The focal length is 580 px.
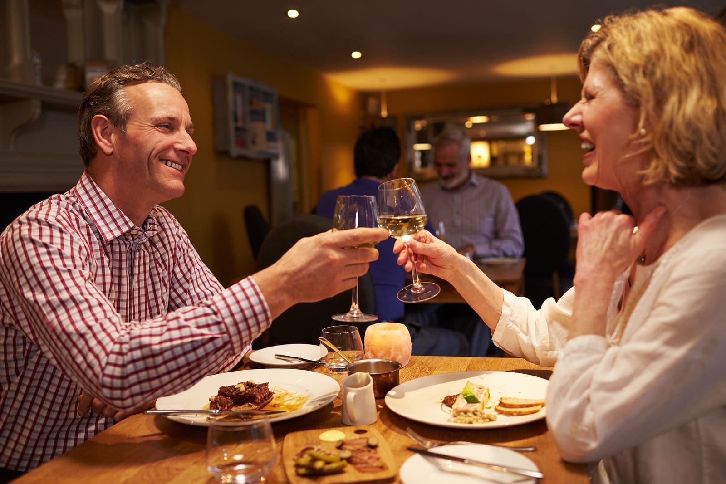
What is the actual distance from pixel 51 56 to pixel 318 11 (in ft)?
7.41

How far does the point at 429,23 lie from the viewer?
5.65m

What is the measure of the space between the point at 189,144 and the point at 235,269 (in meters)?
4.39

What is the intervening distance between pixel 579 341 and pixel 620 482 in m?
0.34

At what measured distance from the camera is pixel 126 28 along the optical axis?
14.5ft

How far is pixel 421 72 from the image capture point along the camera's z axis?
8.00 meters

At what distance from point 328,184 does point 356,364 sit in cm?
712

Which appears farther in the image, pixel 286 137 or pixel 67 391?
pixel 286 137

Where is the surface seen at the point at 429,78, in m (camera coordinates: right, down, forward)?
(0.97, -2.37, 8.48)

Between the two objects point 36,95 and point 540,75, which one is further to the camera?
point 540,75

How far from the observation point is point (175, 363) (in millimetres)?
1036

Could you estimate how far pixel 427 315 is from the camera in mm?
3342

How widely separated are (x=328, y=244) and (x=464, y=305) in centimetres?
259

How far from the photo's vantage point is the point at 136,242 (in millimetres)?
1490

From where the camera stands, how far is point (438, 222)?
457 cm

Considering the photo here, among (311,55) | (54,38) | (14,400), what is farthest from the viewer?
(311,55)

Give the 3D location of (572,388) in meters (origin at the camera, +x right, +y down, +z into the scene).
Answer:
(0.33, 0.23, 0.93)

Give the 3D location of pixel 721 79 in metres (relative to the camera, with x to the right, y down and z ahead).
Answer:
(0.58, -0.26, 0.95)

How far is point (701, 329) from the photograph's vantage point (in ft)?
2.87

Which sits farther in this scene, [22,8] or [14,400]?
[22,8]

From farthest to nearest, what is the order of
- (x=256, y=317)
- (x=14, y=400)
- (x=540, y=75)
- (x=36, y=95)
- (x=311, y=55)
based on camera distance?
1. (x=540, y=75)
2. (x=311, y=55)
3. (x=36, y=95)
4. (x=14, y=400)
5. (x=256, y=317)

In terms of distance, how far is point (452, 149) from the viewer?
444cm

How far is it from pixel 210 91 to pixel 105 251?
4282 millimetres
